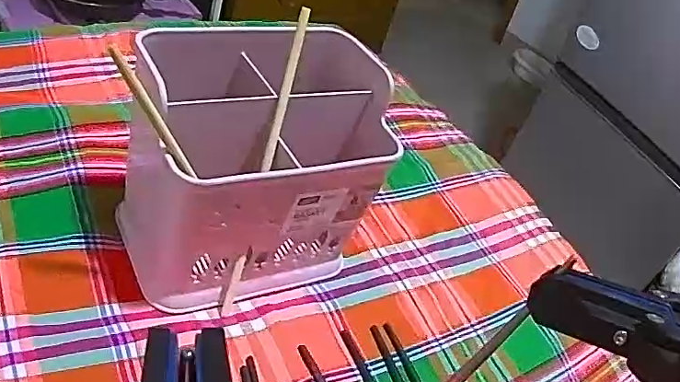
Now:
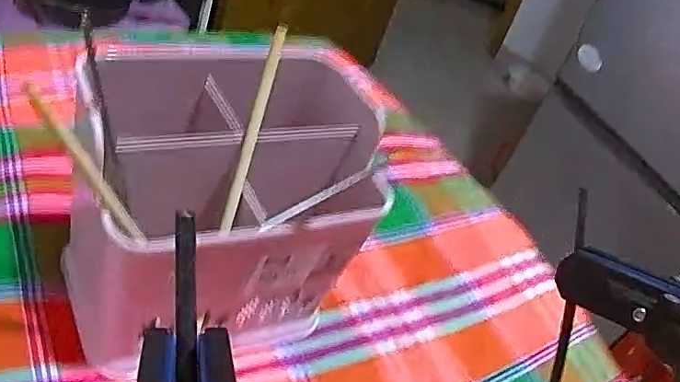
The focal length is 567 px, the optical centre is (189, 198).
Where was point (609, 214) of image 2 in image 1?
[612, 188]
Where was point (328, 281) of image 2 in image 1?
[351, 225]
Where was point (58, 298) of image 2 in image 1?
[116, 247]
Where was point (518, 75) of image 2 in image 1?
[523, 59]
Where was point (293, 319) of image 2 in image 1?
[322, 261]
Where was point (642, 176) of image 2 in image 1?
[642, 149]
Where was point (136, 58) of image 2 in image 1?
[180, 32]
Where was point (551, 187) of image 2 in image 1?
[556, 163]
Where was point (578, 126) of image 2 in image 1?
[579, 104]
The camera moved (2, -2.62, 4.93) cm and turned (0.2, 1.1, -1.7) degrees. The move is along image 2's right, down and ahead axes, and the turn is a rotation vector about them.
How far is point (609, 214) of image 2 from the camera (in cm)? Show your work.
In image 1: (612, 188)
Lens distortion: too large to triangulate
Estimated depth ≈ 93.5 cm
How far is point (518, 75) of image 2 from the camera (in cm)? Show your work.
In image 1: (523, 59)
Lens distortion: too large to triangulate
Estimated depth ≈ 245.4 cm
